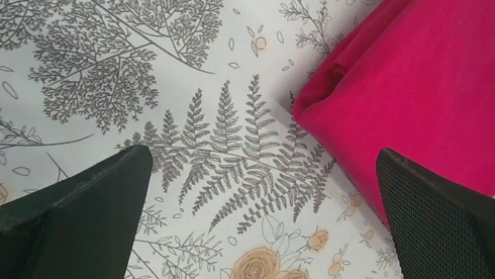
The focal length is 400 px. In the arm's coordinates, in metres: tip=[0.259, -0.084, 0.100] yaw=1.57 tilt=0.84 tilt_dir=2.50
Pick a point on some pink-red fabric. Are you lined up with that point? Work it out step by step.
Pink-red fabric: pixel (438, 80)
Where the gripper would land, going straight down: (176, 110)
Offset right in the image ~ 0.179 m
Offset up in the image ~ 0.007 m
Image right, in the arm's axes = (cos(yaw), sin(yaw)) = (cos(1.57), sin(1.57)) = (0.001, 1.000)
Image up, in the arm's axes = (-sin(yaw), cos(yaw)) = (-1.000, 0.001)
Move = offset right * image right + offset up * image up = 0.179 * (0.001, 1.000) + 0.007 * (-1.000, 0.001) = (-0.007, 0.179) m
New position = tip + move = (0.259, -0.084) + (-0.007, 0.179) = (0.252, 0.095) m
Length of the move = sqrt((-0.007)**2 + 0.179**2) = 0.179 m
Lined up (within 0.02 m)? 0.179 >= 0.02, so no
